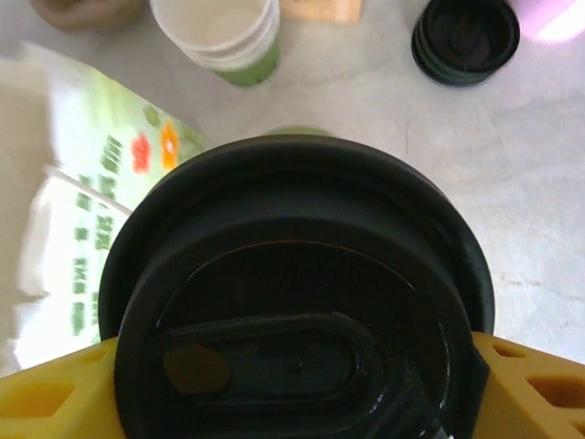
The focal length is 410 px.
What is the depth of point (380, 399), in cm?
8.5
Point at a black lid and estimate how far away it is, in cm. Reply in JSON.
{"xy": [467, 30], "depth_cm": 38.0}
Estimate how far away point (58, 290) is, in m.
0.20
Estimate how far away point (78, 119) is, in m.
0.20
